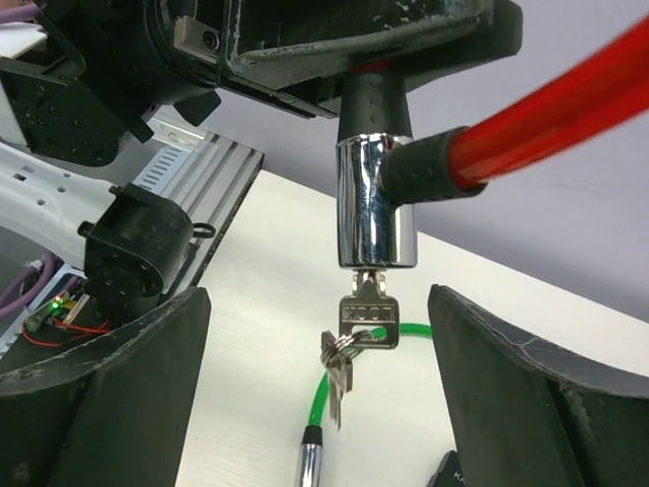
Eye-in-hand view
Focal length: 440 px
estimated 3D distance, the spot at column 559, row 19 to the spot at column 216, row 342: 0.496 m
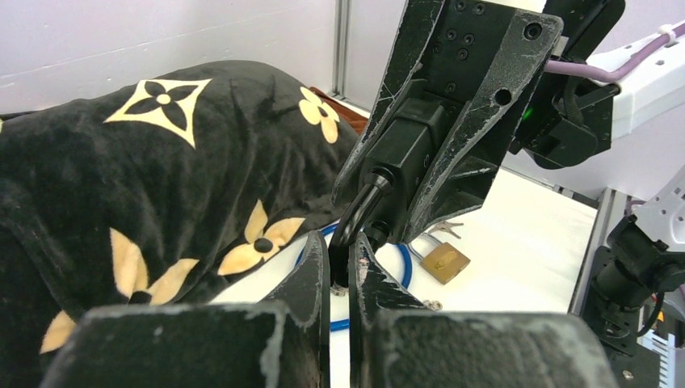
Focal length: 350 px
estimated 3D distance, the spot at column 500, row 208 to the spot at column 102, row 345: 0.718 m
